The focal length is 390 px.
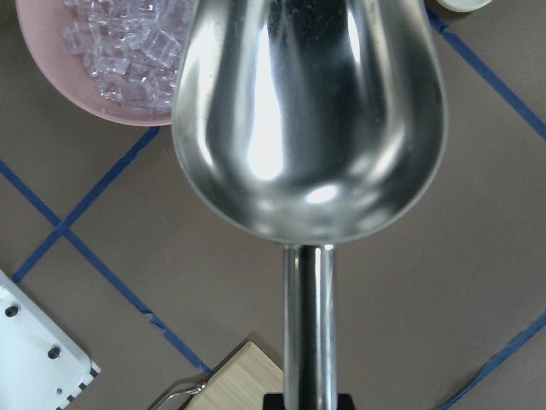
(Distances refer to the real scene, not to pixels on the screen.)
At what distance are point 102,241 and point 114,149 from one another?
0.094 metres

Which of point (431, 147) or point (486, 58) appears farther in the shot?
point (486, 58)

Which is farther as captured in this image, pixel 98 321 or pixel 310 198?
pixel 98 321

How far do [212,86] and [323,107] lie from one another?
39 mm

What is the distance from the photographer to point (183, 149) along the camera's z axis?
5.53 inches

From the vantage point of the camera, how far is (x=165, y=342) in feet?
1.323

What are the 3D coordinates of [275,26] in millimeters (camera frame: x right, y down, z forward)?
(0, -58, 128)

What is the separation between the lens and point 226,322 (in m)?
0.398

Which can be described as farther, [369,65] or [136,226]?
[136,226]

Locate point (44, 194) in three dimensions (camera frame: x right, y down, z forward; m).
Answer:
(-0.233, -0.010, 0.400)

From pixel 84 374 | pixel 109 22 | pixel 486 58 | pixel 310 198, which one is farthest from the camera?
pixel 84 374

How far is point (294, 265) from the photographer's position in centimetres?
10.9

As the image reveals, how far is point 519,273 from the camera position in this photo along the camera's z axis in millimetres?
374

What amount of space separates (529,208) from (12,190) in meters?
0.508

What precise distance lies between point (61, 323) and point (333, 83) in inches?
15.93

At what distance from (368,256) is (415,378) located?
0.428 ft

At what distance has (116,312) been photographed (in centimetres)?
40.4

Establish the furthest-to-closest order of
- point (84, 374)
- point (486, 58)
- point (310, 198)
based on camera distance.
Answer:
point (84, 374) → point (486, 58) → point (310, 198)

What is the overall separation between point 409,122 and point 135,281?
0.341 m

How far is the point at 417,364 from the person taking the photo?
15.25 inches

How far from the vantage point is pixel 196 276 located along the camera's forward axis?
1.299ft

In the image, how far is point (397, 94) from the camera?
0.445 ft

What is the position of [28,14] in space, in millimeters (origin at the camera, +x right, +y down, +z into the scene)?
(-188, -145, 300)
